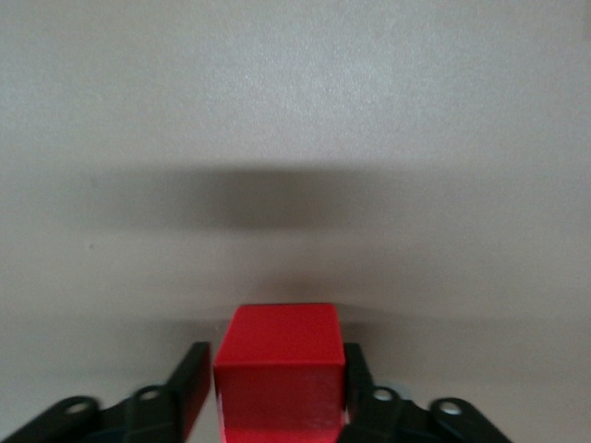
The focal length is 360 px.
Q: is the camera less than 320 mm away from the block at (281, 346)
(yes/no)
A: Yes
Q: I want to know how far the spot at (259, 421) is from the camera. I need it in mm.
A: 136 mm
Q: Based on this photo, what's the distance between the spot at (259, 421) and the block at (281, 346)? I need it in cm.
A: 2.9 cm
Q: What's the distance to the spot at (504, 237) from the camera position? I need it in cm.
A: 16.5 cm
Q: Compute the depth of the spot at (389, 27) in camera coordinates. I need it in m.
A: 0.145 m
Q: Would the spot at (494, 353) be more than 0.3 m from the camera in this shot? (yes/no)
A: No
